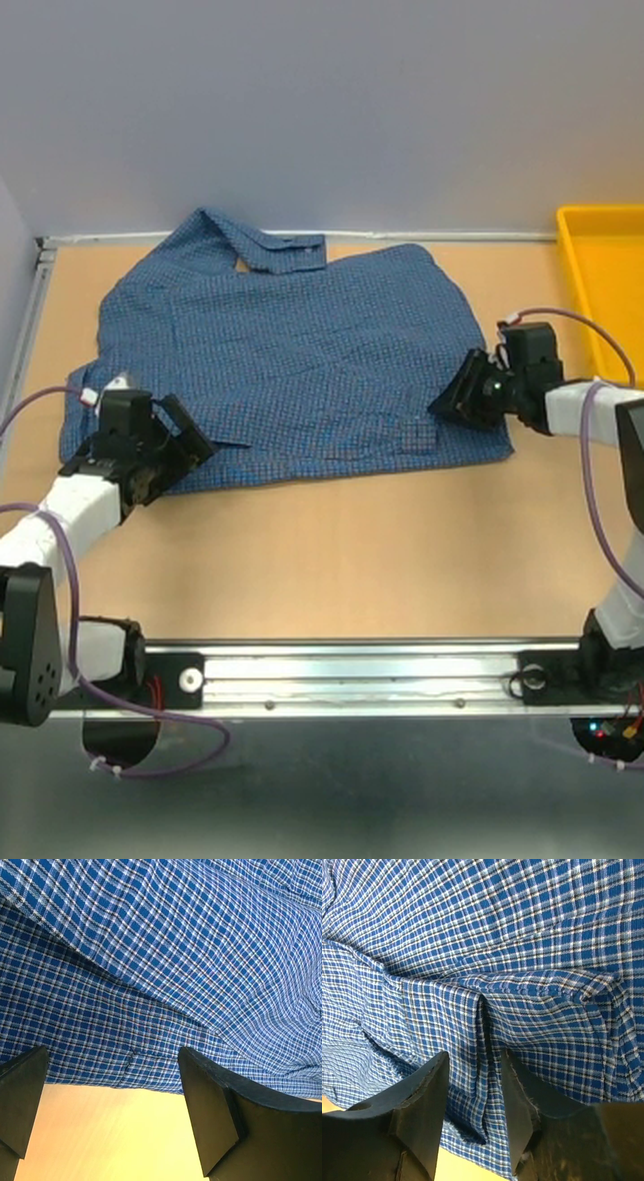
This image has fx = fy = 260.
How far left/right must the TCP travel to sit in line with the hem seen at (107, 1083) in centimetres?
left 0.4

